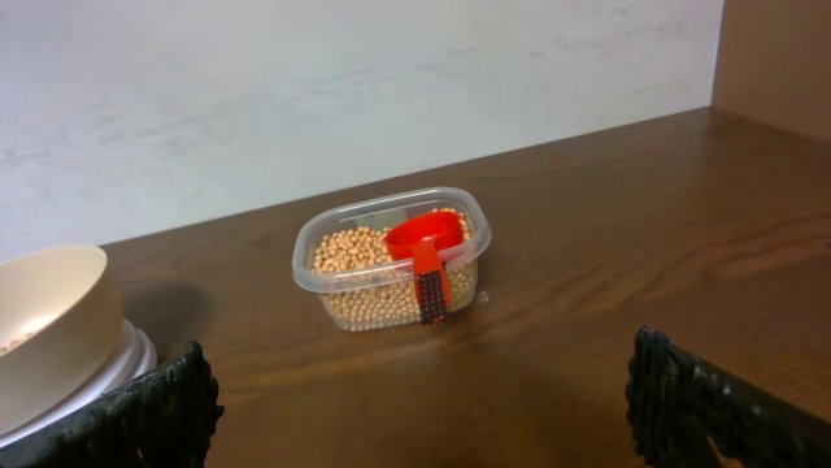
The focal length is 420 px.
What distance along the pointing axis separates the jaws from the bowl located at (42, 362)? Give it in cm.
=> 13.0 cm
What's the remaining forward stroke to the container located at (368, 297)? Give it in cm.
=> 20.3 cm
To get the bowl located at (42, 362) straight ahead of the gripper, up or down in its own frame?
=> down
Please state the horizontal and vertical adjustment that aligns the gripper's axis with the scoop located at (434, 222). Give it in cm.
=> 1.8 cm right, then 7.3 cm down
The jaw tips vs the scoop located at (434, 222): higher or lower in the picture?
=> lower
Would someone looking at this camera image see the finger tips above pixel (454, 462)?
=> yes
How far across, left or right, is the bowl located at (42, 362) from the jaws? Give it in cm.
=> 23.2 cm left
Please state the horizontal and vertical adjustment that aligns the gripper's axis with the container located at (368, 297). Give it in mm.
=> 35 mm left, then 109 mm down
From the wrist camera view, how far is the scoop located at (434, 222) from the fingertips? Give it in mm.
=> 273 mm
